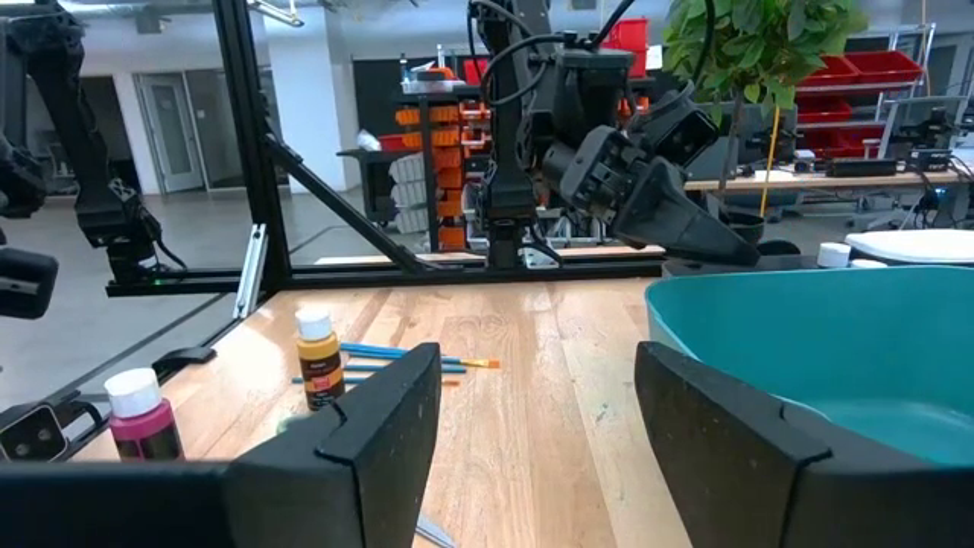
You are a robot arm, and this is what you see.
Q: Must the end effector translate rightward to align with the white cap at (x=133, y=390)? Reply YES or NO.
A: NO
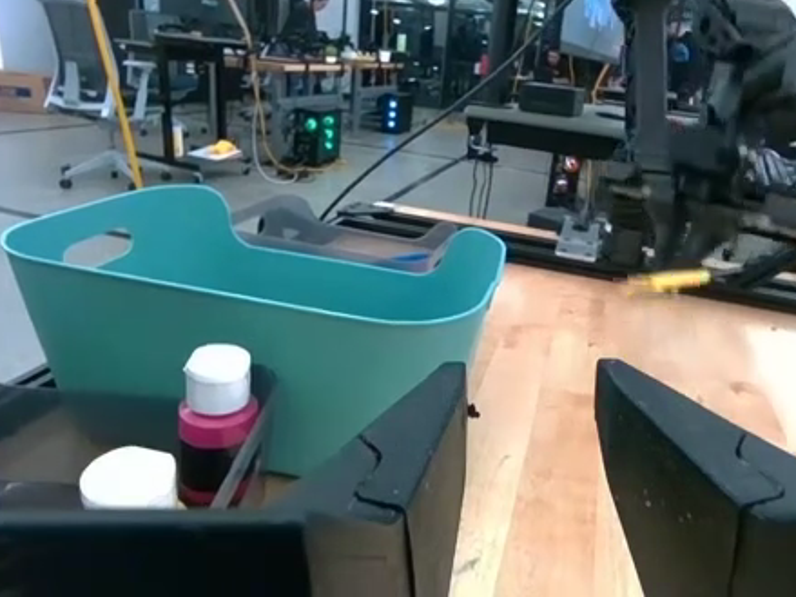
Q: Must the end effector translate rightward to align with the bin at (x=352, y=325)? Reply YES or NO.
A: NO
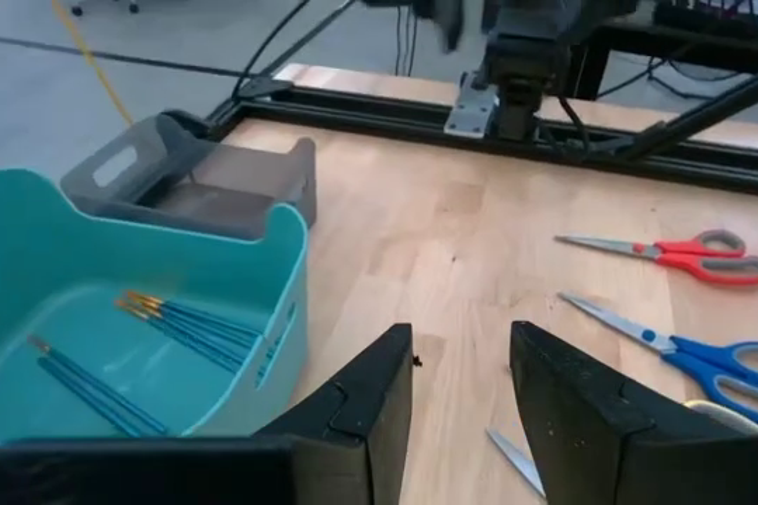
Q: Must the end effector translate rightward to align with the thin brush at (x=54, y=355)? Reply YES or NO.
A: NO
